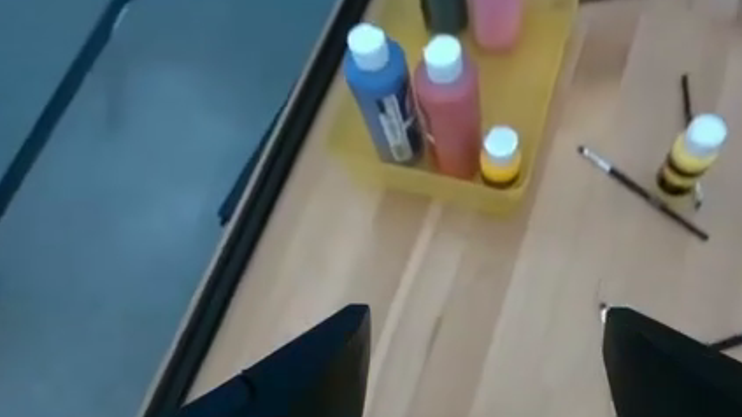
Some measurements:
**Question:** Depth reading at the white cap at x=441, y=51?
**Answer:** It's about 40.2 cm away.

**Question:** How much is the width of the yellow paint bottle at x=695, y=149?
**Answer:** I'd say 3.4 cm.

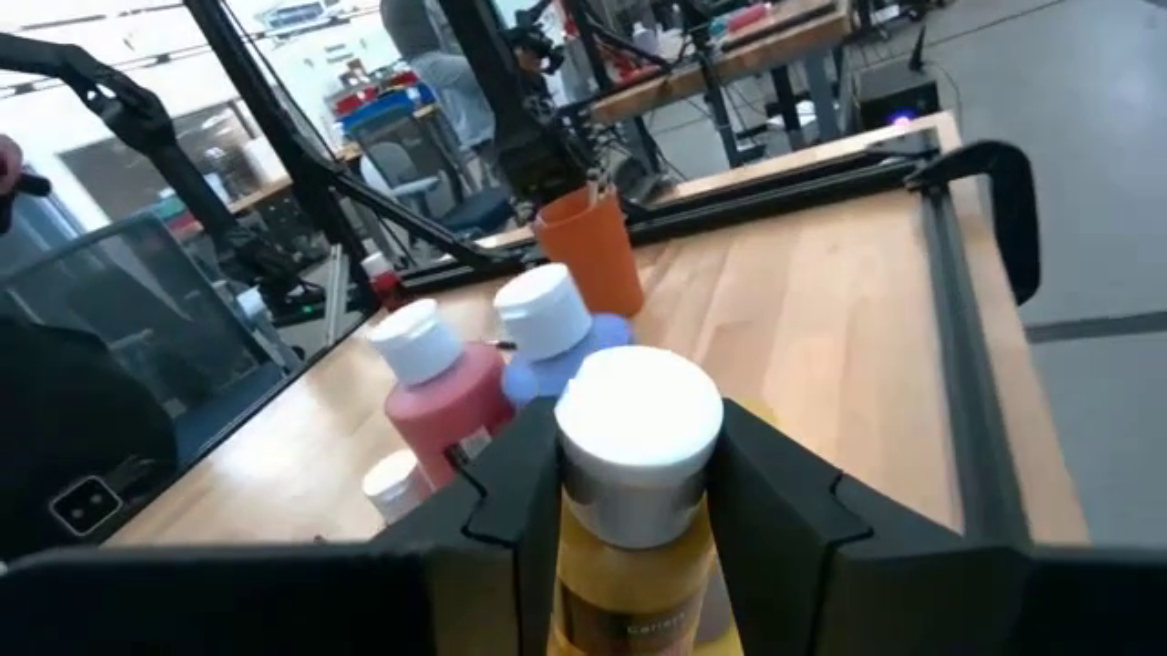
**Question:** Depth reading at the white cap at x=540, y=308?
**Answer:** It's about 18.6 cm away.

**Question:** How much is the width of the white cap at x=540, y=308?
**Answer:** I'd say 2.7 cm.

